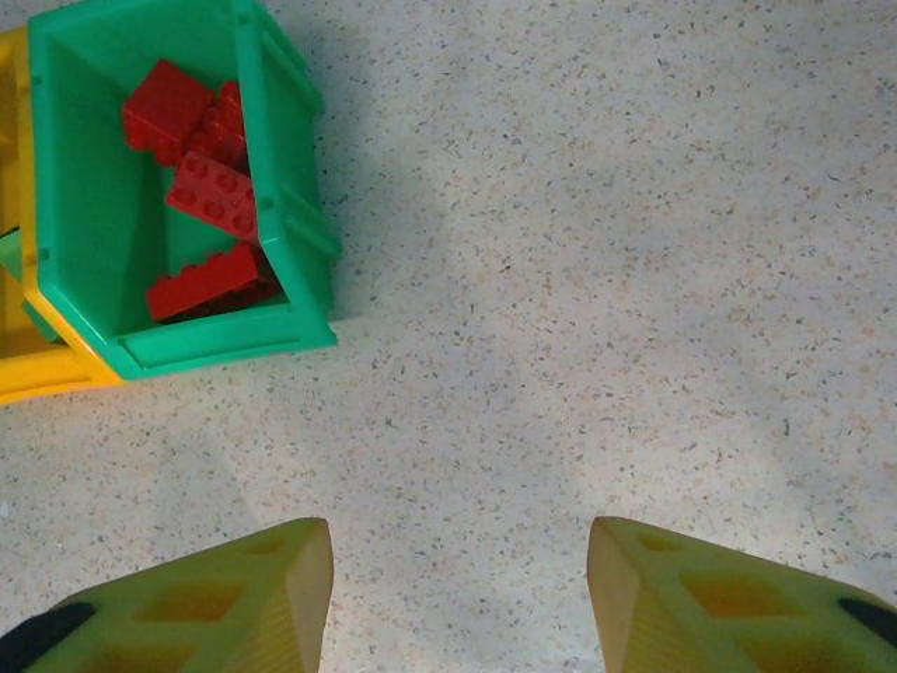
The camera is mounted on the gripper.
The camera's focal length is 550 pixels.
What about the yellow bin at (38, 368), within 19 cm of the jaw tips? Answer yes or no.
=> No
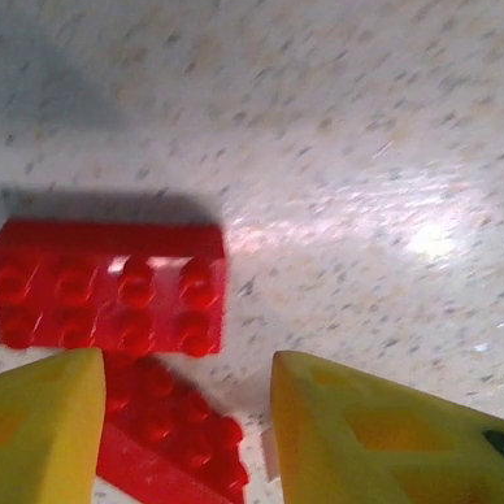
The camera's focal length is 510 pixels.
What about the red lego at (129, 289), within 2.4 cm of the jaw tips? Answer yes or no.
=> No
